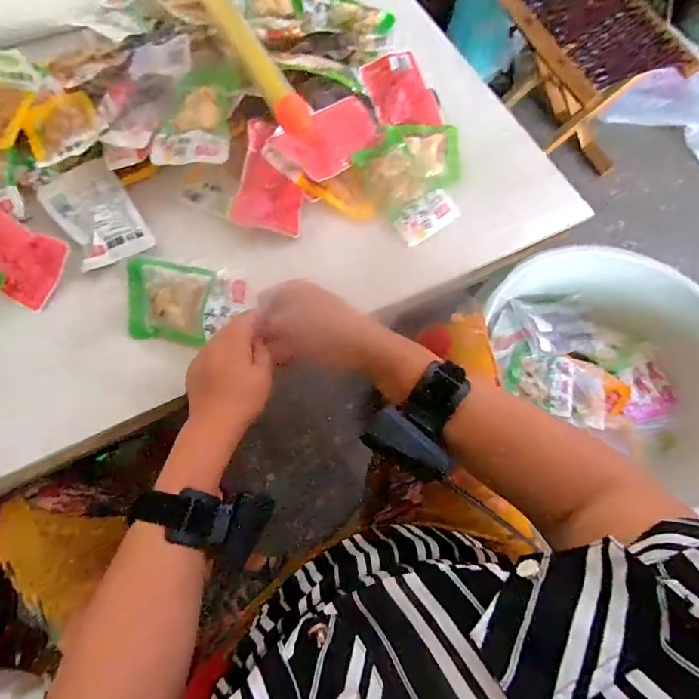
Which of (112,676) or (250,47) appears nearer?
(112,676)

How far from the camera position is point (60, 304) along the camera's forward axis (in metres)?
0.425

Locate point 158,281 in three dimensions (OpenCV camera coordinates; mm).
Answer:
(-192, -68, 415)

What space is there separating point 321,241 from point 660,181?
1.201 metres

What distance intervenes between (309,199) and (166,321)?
207mm

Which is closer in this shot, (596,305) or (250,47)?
(250,47)

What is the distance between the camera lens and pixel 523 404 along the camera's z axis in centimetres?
32.9

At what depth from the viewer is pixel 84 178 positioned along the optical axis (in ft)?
1.526

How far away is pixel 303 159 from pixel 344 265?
12.7cm

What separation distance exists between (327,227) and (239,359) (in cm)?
19.7

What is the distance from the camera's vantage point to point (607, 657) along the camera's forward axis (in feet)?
0.573

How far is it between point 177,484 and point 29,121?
470 millimetres

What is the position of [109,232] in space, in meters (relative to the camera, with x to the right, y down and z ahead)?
(-0.247, -0.121, 0.426)

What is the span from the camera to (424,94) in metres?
0.512

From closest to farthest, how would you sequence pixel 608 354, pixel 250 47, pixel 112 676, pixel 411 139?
pixel 112 676 → pixel 250 47 → pixel 411 139 → pixel 608 354

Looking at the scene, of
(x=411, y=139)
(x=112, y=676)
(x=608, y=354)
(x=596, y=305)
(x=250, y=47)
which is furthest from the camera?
(x=596, y=305)

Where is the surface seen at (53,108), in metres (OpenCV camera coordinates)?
(-0.347, -0.282, 0.485)

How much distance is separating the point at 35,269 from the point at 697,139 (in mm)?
1485

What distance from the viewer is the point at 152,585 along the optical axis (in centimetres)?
25.4

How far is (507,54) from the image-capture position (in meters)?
1.055

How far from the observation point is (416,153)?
19.66 inches

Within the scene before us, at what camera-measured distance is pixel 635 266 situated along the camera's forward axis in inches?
35.02

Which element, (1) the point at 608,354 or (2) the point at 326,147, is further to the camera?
(1) the point at 608,354
